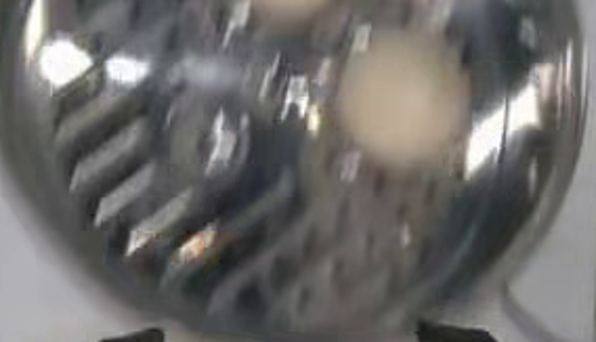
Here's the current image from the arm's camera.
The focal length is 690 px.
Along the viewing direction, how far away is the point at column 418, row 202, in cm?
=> Close to 40.4 cm.
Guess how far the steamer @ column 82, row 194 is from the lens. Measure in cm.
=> Approximately 36.4 cm.
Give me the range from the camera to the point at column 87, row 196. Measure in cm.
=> 36.4 cm from the camera.
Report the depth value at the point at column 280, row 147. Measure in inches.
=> The point at column 280, row 147 sits about 15.5 in away.
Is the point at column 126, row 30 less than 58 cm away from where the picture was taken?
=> Yes.
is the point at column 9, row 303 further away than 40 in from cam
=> No.
